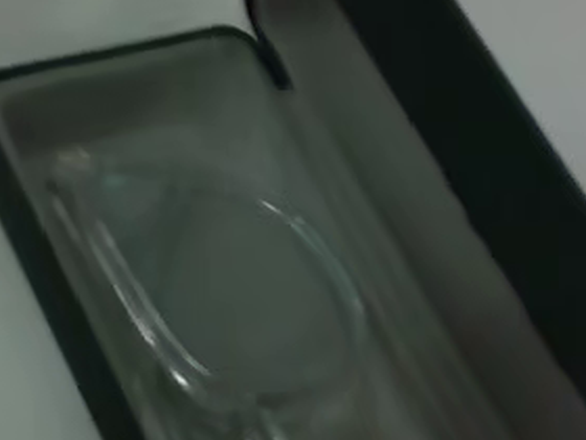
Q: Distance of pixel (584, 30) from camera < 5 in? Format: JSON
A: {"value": false}
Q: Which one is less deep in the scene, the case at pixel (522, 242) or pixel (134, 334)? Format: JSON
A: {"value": "case at pixel (522, 242)"}
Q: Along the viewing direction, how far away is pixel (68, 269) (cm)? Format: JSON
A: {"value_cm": 21.3}
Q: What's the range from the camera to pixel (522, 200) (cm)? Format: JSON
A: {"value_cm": 18.0}
